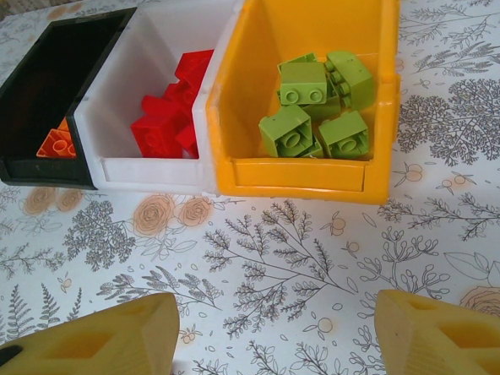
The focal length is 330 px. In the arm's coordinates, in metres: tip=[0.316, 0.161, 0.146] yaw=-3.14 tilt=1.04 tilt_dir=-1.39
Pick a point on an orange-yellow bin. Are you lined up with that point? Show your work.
Orange-yellow bin: pixel (296, 177)
Going straight down, the gripper lands at: (337, 353)
Offset right in the image ≈ -0.010 m
Offset up in the image ≈ 0.102 m
Image right, in the arm's axes = (cos(yaw), sin(yaw)) = (cos(-3.14), sin(-3.14)) = (-1.000, -0.002)
Image up, in the arm's axes = (-sin(yaw), cos(yaw)) = (0.002, -1.000)
Move = offset right × image right + offset up × image up = -0.010 × (-1.000, -0.002) + 0.102 × (0.002, -1.000) = (0.010, -0.102) m
Target = tip + move = (0.316, 0.161) + (0.010, -0.102) = (0.326, 0.059) m
Length of the move = √(0.010² + (-0.102)²) = 0.102 m
Lined up (within 0.02 m)? 0.102 ≥ 0.02, so no
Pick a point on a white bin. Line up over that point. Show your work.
White bin: pixel (111, 105)
Going straight down, the gripper lands at: (337, 353)
Offset right in the image ≈ -0.163 m
Offset up in the image ≈ 0.190 m
Image right, in the arm's axes = (cos(yaw), sin(yaw)) = (cos(-3.14), sin(-3.14)) = (-1.000, -0.002)
Image up, in the arm's axes = (-sin(yaw), cos(yaw)) = (0.002, -1.000)
Move = offset right × image right + offset up × image up = -0.163 × (-1.000, -0.002) + 0.190 × (0.002, -1.000) = (0.163, -0.190) m
Target = tip + move = (0.316, 0.161) + (0.163, -0.190) = (0.479, -0.029) m
Length of the move = √(0.163² + (-0.190)²) = 0.250 m
Lined up before moving (within 0.02 m)? 0.250 ≥ 0.02, so no
